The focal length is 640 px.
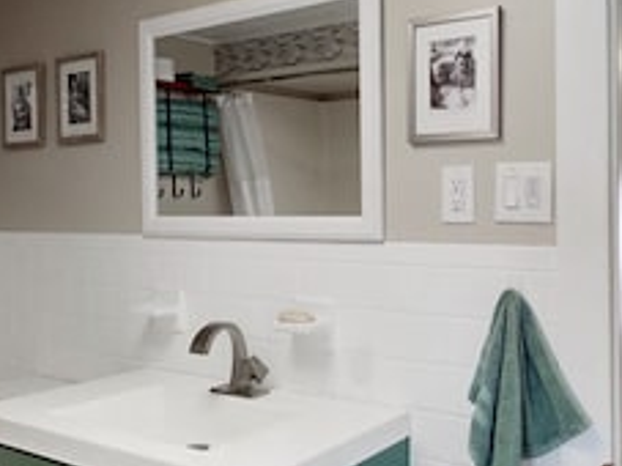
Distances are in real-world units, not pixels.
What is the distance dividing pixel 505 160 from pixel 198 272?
3.36ft

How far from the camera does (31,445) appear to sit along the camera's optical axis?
1.67 meters

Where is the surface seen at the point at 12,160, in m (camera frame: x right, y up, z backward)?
(-1.03, 0.27, -2.64)

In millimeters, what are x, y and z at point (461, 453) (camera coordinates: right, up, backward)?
(363, -512, -1464)

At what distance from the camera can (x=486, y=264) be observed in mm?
1408

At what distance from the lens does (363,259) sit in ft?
5.37

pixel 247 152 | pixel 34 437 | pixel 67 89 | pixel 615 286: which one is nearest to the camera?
pixel 615 286

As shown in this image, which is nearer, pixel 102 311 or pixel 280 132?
pixel 280 132

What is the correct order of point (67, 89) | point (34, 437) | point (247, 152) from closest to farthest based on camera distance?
point (34, 437)
point (247, 152)
point (67, 89)

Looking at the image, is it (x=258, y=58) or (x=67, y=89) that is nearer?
(x=258, y=58)

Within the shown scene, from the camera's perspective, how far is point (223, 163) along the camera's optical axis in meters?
2.05

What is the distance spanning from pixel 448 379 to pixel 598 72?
0.77 m

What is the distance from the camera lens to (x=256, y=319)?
1.88 metres

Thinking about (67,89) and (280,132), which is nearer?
(280,132)

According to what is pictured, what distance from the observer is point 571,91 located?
1244 mm

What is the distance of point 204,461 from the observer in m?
1.34

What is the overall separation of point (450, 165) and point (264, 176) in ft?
2.16

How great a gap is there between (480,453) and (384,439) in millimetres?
246

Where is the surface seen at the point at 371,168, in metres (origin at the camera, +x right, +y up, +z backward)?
(0.17, 0.16, -1.61)

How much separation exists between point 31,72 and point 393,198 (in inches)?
61.7

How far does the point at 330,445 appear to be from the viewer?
4.53 feet

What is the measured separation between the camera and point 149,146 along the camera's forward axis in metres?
2.15

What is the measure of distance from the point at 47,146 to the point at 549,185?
6.06 feet
